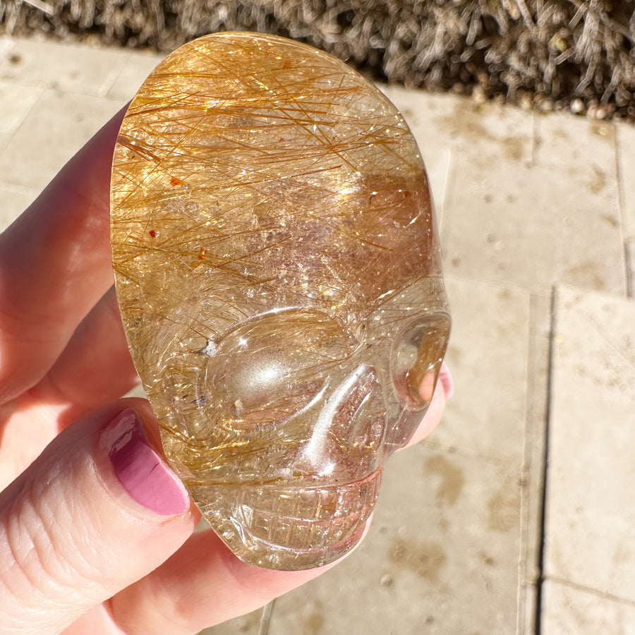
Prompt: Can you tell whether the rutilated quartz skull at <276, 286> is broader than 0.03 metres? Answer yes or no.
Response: yes

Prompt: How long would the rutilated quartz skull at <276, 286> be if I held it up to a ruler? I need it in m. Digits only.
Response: 0.070

